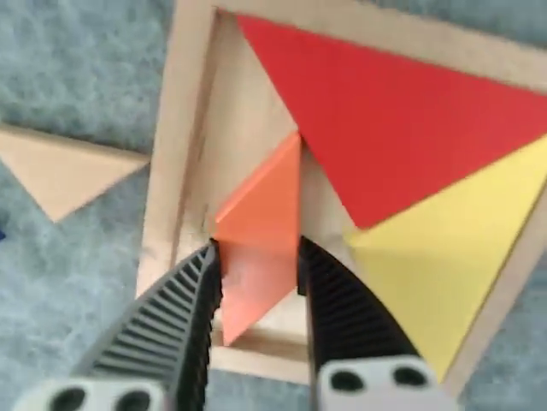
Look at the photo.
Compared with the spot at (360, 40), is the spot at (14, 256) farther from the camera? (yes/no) yes
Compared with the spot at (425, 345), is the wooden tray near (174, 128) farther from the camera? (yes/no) no
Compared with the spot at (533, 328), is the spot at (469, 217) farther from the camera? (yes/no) no
